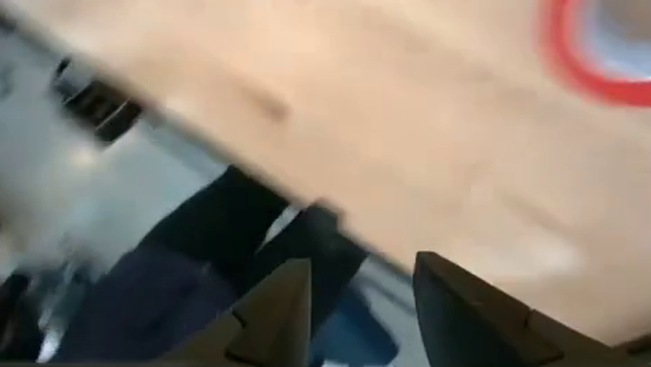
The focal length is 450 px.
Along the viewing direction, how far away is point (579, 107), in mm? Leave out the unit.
188
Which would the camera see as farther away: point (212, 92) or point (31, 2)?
point (31, 2)
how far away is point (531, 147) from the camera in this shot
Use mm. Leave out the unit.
214
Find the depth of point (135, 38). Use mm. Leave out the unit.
348
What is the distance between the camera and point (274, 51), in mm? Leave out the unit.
270
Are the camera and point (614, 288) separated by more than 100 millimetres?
yes
